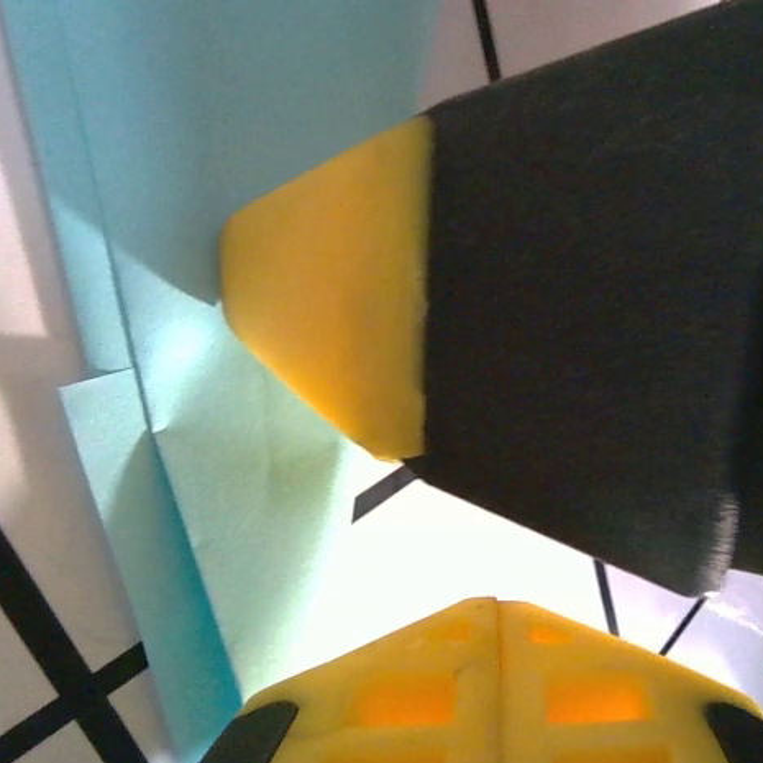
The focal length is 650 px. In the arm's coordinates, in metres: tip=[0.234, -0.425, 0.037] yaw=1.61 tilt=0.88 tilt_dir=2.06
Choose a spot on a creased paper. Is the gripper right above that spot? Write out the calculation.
Creased paper: pixel (207, 164)
Spot straight below the gripper: (376, 583)
Gap right in the image ≈ -0.026 m
Gap up in the image ≈ 0.065 m
Image right, in the arm's axes = (cos(yaw), sin(yaw)) = (cos(1.61), sin(1.61)) = (-0.039, 0.999)
Image up, in the arm's axes = (-sin(yaw), cos(yaw)) = (-0.999, -0.039)
Move = gap right × image right + gap up × image up = -0.026 × (-0.039, 0.999) + 0.065 × (-0.999, -0.039) = (-0.064, -0.029) m
Target = tip + move = (0.234, -0.425) + (-0.064, -0.029) = (0.170, -0.454) m
Length of the move = √((-0.064)² + (-0.029)²) = 0.070 m
Lined up (within 0.02 m)? 0.070 ≥ 0.02, so no
